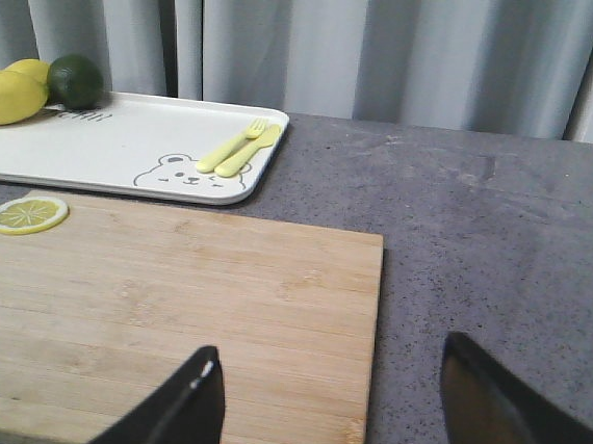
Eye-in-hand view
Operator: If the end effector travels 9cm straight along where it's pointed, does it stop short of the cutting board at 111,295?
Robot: yes
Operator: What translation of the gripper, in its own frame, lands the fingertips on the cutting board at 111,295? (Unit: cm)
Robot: 15.3cm left; 9.2cm down; 22.1cm forward
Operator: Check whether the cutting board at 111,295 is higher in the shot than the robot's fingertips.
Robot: yes
